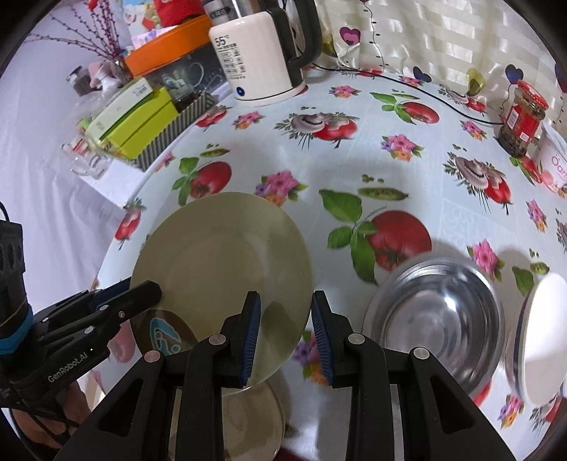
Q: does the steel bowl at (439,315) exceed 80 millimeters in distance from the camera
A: yes
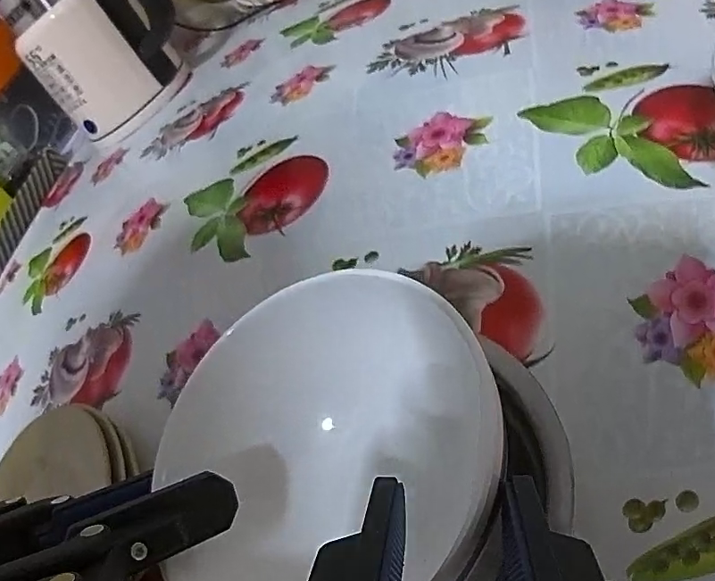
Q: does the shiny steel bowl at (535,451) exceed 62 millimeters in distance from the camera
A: yes
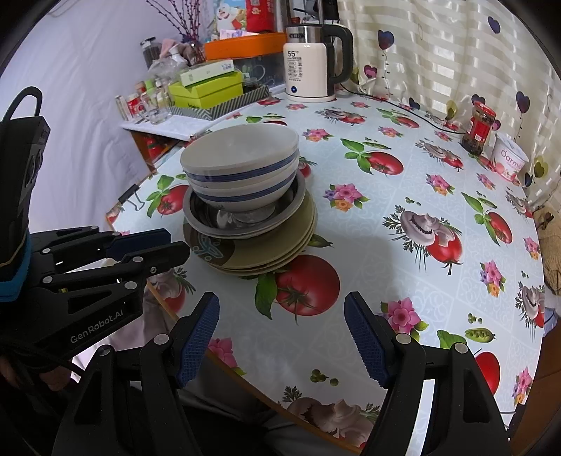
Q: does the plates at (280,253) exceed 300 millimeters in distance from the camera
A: no
